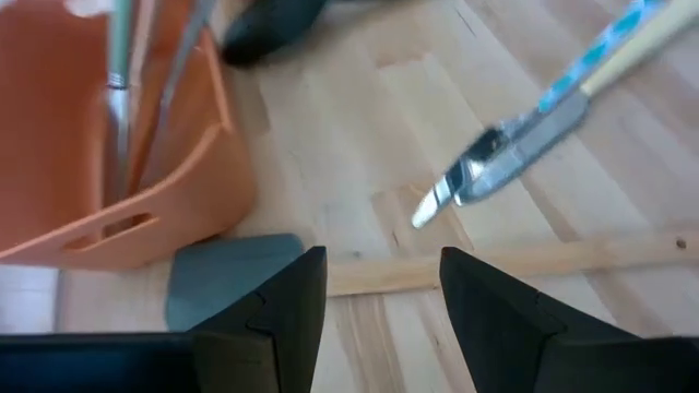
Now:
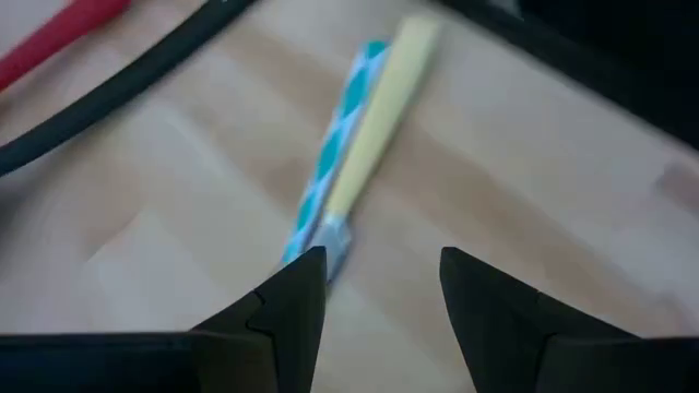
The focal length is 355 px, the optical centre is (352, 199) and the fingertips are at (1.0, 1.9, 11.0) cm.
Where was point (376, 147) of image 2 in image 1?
[641, 52]
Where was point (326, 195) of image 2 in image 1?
[584, 76]
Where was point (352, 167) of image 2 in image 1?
[613, 64]
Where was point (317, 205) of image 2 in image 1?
[574, 81]
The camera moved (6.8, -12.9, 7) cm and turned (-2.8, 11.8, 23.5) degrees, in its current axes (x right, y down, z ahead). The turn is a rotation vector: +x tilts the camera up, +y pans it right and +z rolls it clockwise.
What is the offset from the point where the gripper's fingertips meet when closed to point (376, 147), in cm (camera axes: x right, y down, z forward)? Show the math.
Match in image 1: (641, 52)
Lens distortion: small
Corrected for the turn = (641, 52) rotated by (2.8, -11.8, -23.5) degrees = (469, -32)
Shift in y = -32 - 147 = -179 px
Pixels from centre = -32 - 199 = -231 px
Depth = (focal length * move down - pixels from centre * move ahead) / shift = (355 * (-12.9) - (-231) * 7) / (-179) = (-4579.5 - (-1617)) / (-179) = -2962.5 / (-179) = 16.6 cm
Right of the camera = (x - centre x) * depth / focal length = (376 - 352) * 16.6 / 355 = 1.1 cm
Down from the camera = (y - centre y) * depth / focal length = (147 - 199) * 16.6 / 355 = -2.4 cm
From the fingertips = (right, down, depth) - fingertips = (1.1, -2.4, 16.6) - (1.0, 1.9, 11.0) = (0.1, -4.3, 5.6) cm
Would closing now pinch that exact spot? no
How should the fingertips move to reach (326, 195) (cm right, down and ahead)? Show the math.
Match in image 1: (584, 76)
Lens distortion: small
Corrected for the turn = (584, 76) rotated by (2.8, -11.8, -23.5) degrees = (432, 5)
Shift in y = 5 - 195 = -190 px
Pixels from centre = 5 - 199 = -194 px
Depth = (focal length * move down - pixels from centre * move ahead) / shift = (355 * (-12.9) - (-194) * 7) / (-190) = (-4579.5 - (-1358)) / (-190) = -3221.5 / (-190) = 17.0 cm
Right of the camera = (x - centre x) * depth / focal length = (326 - 352) * 17.0 / 355 = -1.2 cm
Down from the camera = (y - centre y) * depth / focal length = (195 - 199) * 17.0 / 355 = -0.2 cm
From the fingertips = (right, down, depth) - fingertips = (-1.2, -0.2, 17.0) - (1.0, 1.9, 11.0) = (-2.2, -2.1, 6.0) cm
Would closing now pinch that exact spot? no
